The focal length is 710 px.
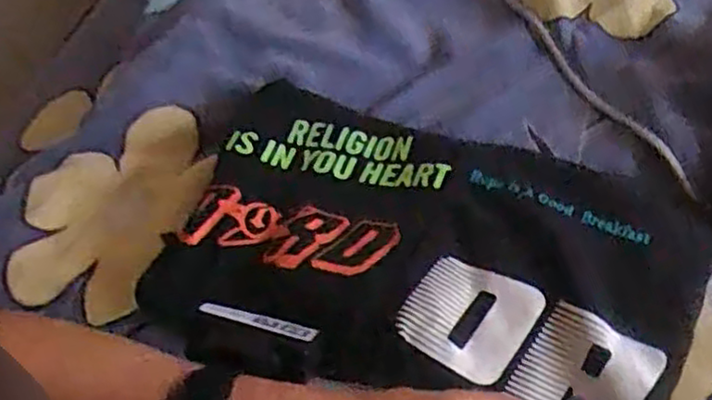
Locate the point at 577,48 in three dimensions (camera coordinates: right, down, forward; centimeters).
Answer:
(22.5, -15.2, 70.7)

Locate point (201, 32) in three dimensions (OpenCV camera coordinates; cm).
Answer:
(-16.8, -18.5, 84.6)

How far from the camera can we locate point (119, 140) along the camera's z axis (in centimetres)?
73.8

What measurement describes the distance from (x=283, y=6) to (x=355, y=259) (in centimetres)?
40.6

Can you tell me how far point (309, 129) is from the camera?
2.115ft

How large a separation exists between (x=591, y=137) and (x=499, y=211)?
14.5 cm

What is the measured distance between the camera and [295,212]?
586 millimetres

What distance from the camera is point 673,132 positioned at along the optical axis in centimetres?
61.7

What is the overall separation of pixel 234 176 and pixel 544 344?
301 millimetres

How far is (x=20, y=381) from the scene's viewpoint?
34.1cm

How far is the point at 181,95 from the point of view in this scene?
75.2cm

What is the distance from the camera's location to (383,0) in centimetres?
82.6

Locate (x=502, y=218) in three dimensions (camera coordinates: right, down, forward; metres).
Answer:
(0.120, 0.016, 0.567)

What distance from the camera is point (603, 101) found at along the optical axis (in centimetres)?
66.0

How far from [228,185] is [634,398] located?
0.363 meters

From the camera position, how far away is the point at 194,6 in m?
0.869

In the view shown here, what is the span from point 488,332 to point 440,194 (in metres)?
0.132

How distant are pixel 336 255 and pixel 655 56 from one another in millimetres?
379
